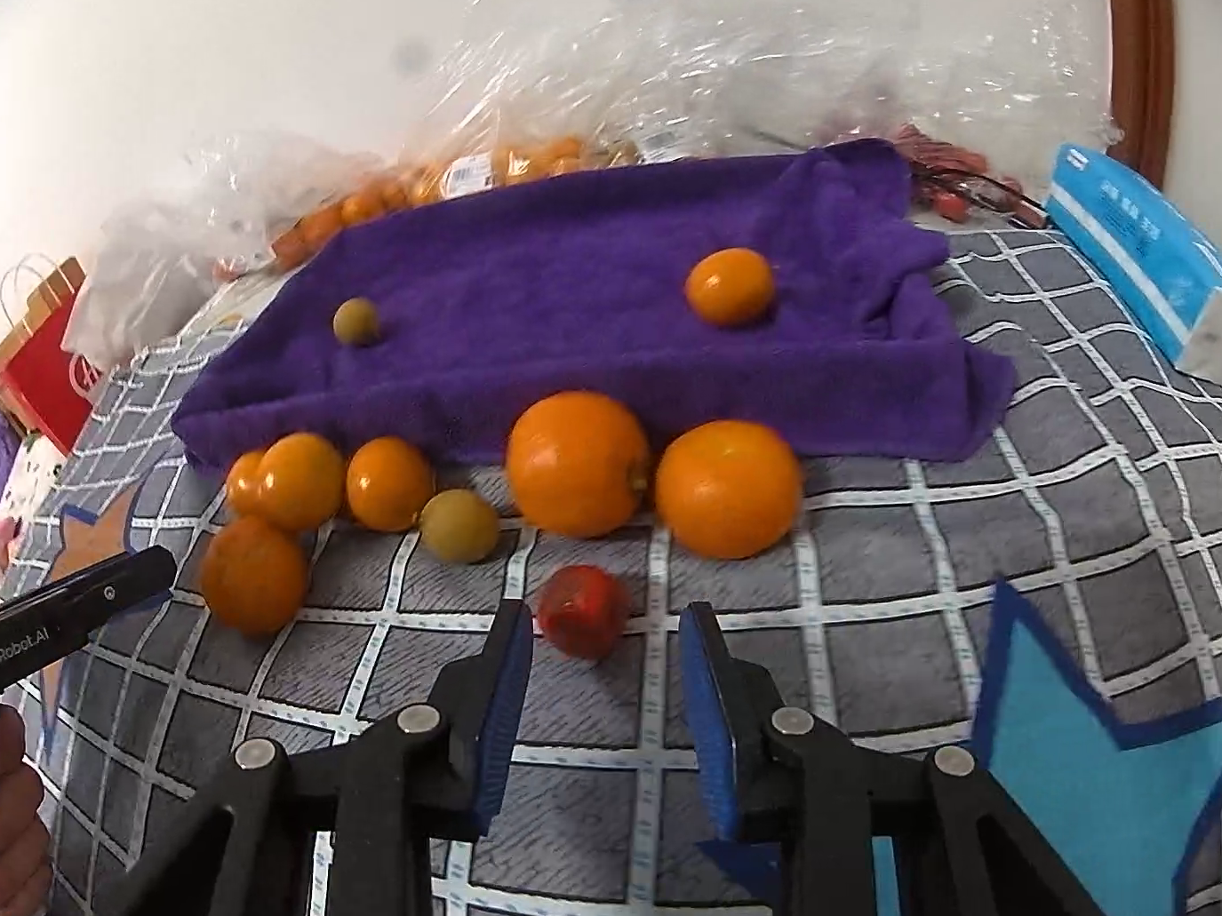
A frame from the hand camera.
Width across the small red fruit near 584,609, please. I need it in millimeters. It's about 25 millimeters across.
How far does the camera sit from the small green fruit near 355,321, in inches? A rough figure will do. It's 10 inches away.
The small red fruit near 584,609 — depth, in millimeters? Around 131 millimeters.
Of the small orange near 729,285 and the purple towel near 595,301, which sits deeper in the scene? I'd go with the purple towel.
